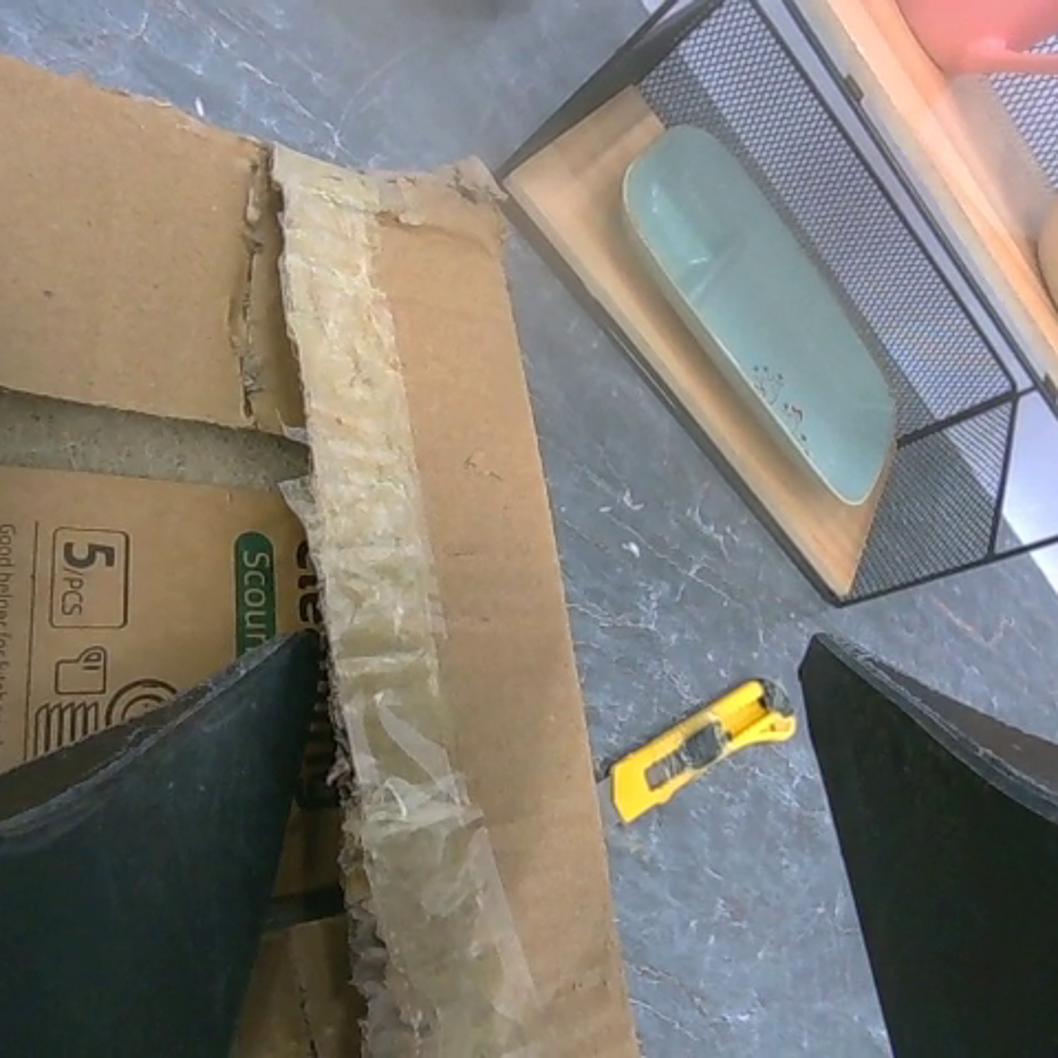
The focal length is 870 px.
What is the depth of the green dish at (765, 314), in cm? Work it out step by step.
Physical size ≈ 22.1 cm
Opposite edges: (644, 153), (883, 470)
Apparent size = √((883 - 644)² + (470 - 153)²) = 397 px
Distance = focal length × physical size / apparent size = 870 × 22.1 / 397 = 48.4 cm
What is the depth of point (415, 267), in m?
0.17
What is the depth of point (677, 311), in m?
0.43
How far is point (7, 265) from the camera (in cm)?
13.7
